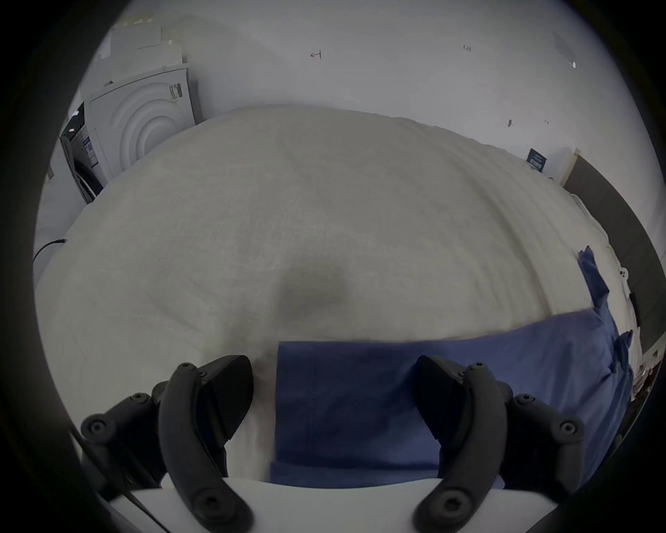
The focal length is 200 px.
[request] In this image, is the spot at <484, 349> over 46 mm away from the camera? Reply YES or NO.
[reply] YES
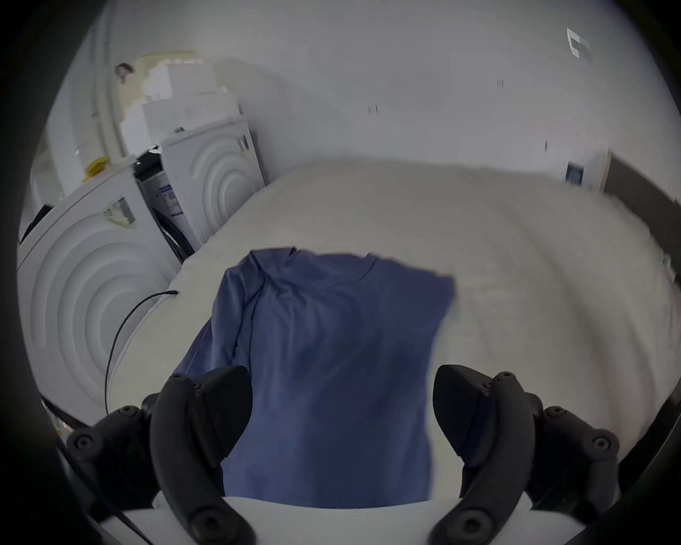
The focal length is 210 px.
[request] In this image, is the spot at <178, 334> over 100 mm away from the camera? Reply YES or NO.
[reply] YES
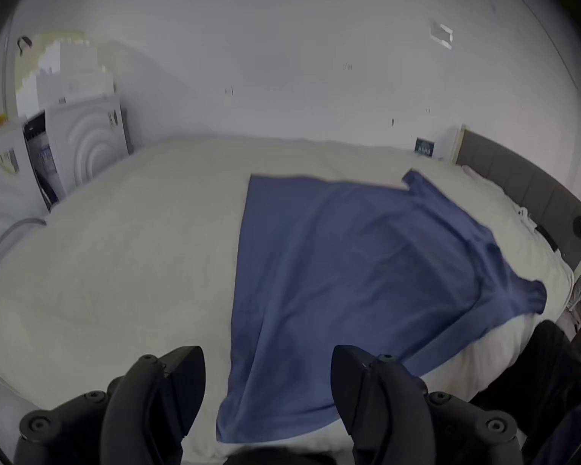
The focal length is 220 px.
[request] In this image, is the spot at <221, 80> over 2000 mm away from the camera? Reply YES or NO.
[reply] NO
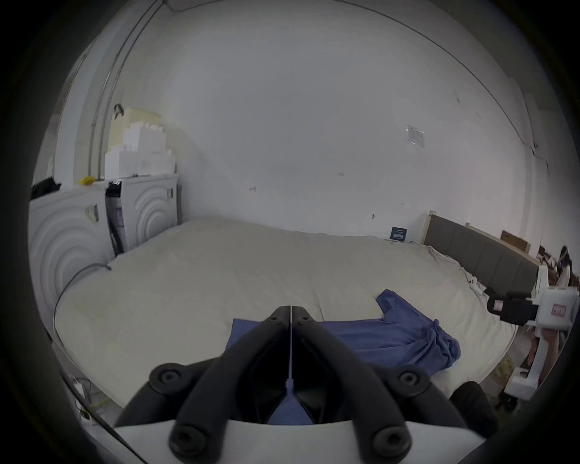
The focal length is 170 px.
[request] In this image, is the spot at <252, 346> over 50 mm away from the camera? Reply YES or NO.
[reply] YES
